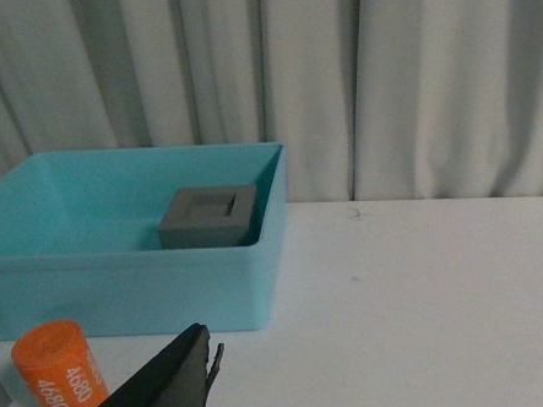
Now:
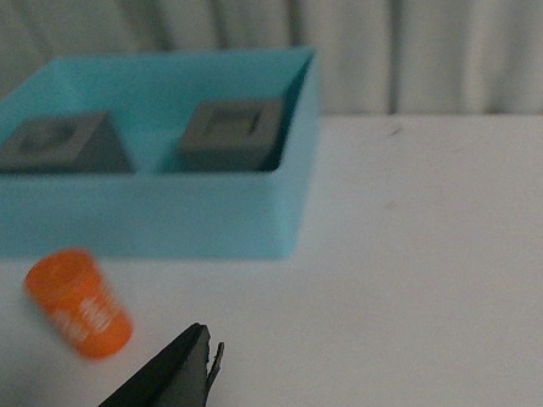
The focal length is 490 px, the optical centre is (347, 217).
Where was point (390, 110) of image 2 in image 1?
[350, 198]
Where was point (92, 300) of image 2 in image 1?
[76, 371]
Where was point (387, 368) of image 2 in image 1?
out of view
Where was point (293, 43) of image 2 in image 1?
[263, 140]
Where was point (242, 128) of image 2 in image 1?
[219, 211]
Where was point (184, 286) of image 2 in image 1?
hidden
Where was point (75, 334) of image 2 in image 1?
[57, 404]
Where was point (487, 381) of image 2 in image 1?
out of view
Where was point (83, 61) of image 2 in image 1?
[67, 155]
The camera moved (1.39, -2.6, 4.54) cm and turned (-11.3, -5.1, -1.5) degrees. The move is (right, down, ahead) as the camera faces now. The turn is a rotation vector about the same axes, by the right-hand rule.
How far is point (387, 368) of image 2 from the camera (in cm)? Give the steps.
Match in image 1: out of view, so can't triangulate
Depth: about 36.7 cm
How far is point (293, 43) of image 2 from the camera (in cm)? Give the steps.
Match in image 1: (263, 140)
Lens distortion: small
Without the rotation = (263, 140) rotated by (11.3, 5.1, 1.5) degrees = (308, 36)
Parallax in x = 308 - 293 = 15 px
Pixels from centre = 308 - 347 = -39 px
Depth = (focal length * move right - pixels from centre * move ahead) / parallax = (490 * 1.39 - (-39) * 4.54) / 15 = (681.1 - (-177.06)) / 15 = 858.16 / 15 = 57.2 cm
